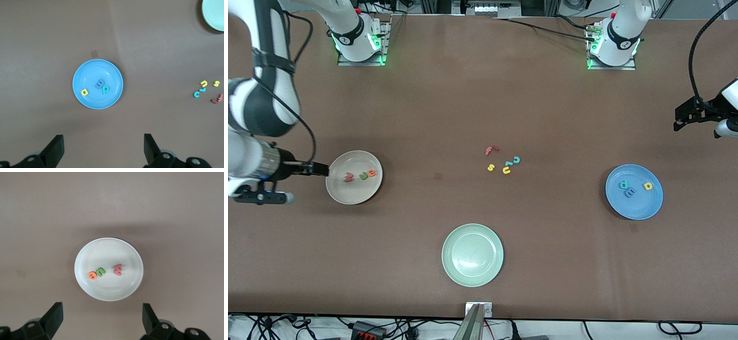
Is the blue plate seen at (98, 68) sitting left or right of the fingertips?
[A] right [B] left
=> [B]
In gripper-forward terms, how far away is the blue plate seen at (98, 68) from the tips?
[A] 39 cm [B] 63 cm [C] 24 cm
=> [A]
